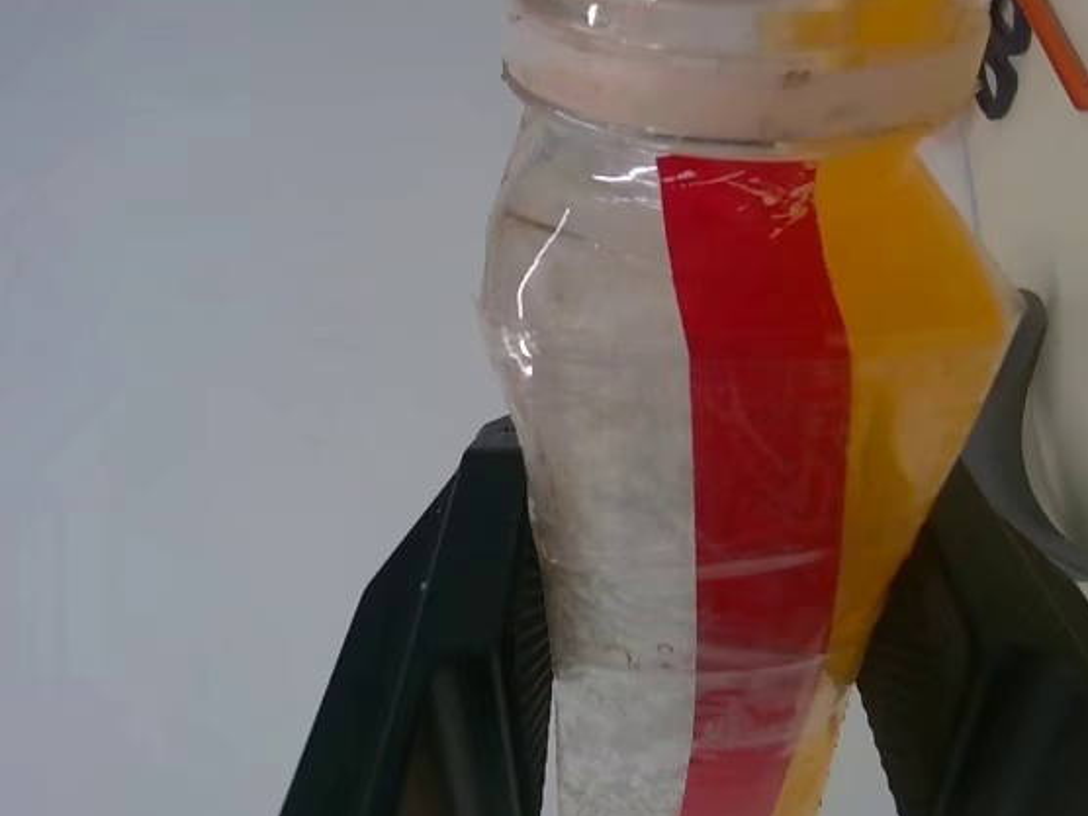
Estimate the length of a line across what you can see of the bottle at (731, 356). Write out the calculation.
True size ~ 3.9 cm
Endpoints: (492, 356), (1000, 356)
Apparent size = 1000 - 492 = 508 px
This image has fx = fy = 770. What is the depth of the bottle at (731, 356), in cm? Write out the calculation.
Depth = focal length * true size / apparent size = 770 * 3.9 / 508 = 5.9 cm
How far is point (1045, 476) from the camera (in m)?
0.45
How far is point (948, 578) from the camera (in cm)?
6.2
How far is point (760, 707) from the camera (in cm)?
7.5
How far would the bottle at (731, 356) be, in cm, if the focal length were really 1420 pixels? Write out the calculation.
Depth = focal length * true size / apparent size = 1420 * 3.9 / 508 = 10.9 cm
